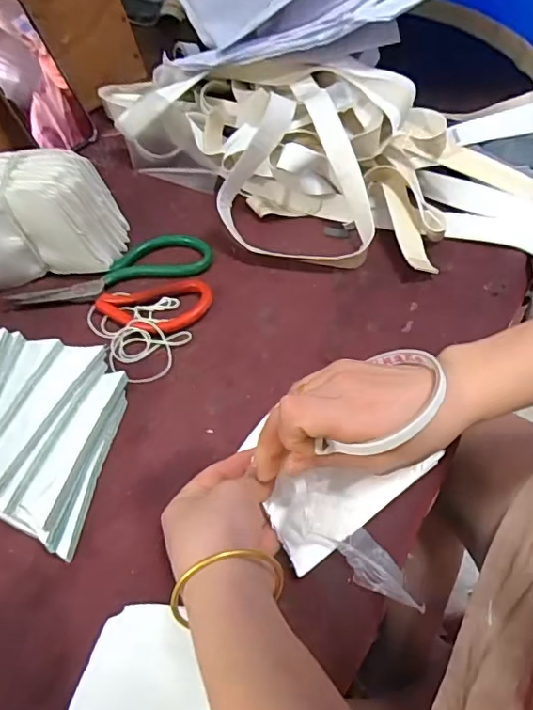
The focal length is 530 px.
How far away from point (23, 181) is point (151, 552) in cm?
32.5

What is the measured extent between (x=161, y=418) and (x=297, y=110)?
307 millimetres

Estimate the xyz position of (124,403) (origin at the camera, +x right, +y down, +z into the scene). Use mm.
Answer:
(-112, 41, 435)

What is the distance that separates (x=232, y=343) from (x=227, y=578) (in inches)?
9.70

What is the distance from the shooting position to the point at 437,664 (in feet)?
1.87

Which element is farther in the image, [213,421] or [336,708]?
[213,421]

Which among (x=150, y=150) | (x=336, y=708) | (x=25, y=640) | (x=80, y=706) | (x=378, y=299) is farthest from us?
(x=150, y=150)

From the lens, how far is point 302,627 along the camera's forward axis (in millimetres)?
324

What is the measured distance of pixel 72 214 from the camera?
491 millimetres

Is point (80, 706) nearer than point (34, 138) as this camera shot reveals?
Yes

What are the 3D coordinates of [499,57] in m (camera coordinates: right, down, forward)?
(0.275, -0.346, 0.629)

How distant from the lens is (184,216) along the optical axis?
56.5 cm

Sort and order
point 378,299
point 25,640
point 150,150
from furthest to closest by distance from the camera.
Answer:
point 150,150 → point 378,299 → point 25,640

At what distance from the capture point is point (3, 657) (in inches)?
13.00

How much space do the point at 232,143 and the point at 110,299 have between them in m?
0.19

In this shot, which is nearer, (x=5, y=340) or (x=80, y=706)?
(x=80, y=706)

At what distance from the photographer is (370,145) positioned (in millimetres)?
494

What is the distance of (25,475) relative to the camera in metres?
0.37

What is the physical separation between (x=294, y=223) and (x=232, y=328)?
141 millimetres

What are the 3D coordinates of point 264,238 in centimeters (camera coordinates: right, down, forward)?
(0.0, -11.1, 53.1)

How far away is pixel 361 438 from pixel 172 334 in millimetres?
237

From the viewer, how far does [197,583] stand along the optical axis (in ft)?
0.81

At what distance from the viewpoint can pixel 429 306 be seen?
45.4cm
